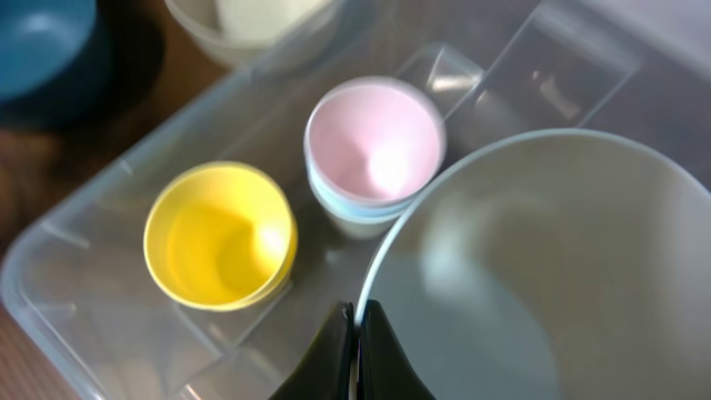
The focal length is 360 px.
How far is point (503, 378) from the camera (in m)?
0.133
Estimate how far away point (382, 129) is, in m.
0.218
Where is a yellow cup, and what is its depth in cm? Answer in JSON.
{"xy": [220, 226], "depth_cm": 24.8}
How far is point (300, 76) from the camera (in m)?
0.238
